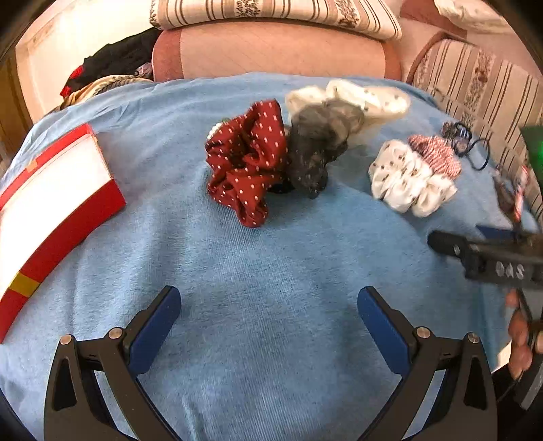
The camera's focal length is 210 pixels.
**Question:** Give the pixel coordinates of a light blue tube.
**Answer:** I can't answer that: there isn't a light blue tube in the photo.

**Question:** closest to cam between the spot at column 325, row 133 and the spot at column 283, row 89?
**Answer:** The spot at column 325, row 133 is the nearer one.

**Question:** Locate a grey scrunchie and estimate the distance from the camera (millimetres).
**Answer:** column 315, row 149, 129 mm

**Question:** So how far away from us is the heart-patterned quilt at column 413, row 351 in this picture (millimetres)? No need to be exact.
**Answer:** I can't find the heart-patterned quilt in this picture.

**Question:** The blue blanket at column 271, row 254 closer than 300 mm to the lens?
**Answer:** Yes

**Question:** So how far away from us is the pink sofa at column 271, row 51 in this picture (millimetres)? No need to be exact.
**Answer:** The depth is 414 mm.

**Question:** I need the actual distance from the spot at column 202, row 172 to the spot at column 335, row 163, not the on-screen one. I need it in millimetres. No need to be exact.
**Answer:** That's roughly 129 mm.

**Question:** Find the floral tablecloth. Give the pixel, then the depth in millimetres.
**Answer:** No floral tablecloth in view, so I can't say.

